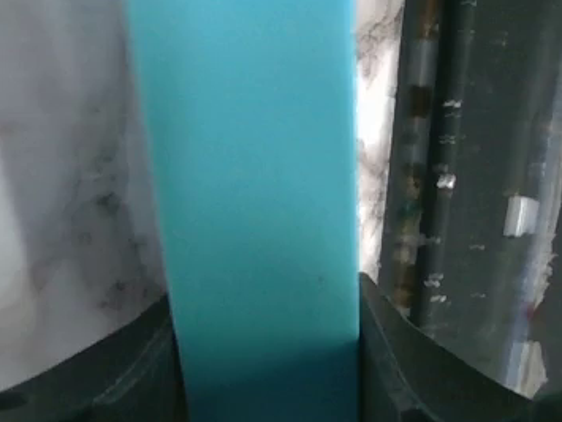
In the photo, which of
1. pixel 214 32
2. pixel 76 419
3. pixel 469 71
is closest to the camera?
pixel 76 419

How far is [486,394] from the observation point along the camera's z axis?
0.249 ft

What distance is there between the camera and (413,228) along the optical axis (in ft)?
0.682

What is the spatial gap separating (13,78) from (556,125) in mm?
195

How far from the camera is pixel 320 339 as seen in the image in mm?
109

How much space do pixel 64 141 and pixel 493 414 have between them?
94 mm

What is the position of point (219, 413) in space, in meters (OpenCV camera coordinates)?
(-0.011, 0.037, 0.113)

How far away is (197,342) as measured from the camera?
0.108m

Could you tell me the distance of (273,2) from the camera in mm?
89

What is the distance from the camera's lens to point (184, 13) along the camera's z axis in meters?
0.089

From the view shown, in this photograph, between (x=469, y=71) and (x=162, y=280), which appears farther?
(x=469, y=71)

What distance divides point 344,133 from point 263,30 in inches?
0.78

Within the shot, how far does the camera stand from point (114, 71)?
0.412 feet

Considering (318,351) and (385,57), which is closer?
(318,351)

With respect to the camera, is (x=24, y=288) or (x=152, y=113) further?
(x=24, y=288)

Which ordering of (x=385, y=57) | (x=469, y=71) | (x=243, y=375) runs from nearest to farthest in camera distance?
(x=243, y=375) < (x=385, y=57) < (x=469, y=71)

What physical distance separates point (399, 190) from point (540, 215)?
0.086 meters

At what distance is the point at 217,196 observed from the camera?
9.9 cm

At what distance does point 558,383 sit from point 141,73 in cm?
28.2

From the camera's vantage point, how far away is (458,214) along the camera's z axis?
216 millimetres

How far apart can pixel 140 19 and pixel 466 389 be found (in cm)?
6.7

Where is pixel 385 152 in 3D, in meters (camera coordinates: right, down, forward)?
(0.031, -0.017, 0.181)

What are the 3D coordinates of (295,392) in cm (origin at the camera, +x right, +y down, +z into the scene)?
(0.3, 3.3, 11.2)
